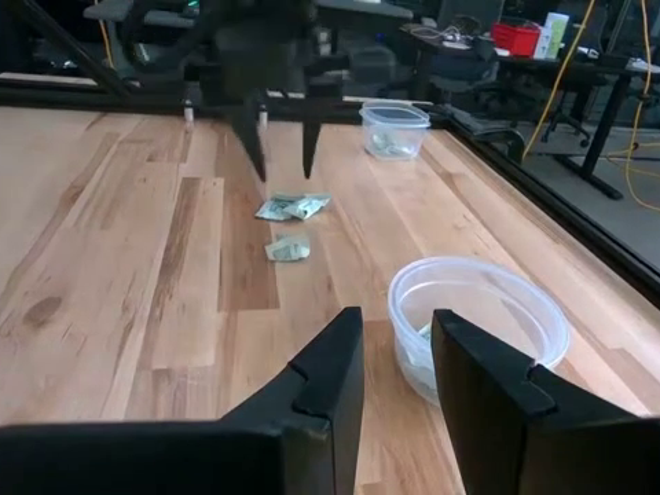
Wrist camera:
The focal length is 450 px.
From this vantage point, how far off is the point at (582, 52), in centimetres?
Around 274 cm
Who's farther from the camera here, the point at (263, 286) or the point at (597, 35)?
The point at (597, 35)
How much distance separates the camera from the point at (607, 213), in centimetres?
Around 268 cm
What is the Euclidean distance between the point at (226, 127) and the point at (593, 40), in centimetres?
Around 343 cm
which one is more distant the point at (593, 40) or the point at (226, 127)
The point at (593, 40)
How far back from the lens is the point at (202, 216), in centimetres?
Around 45 cm
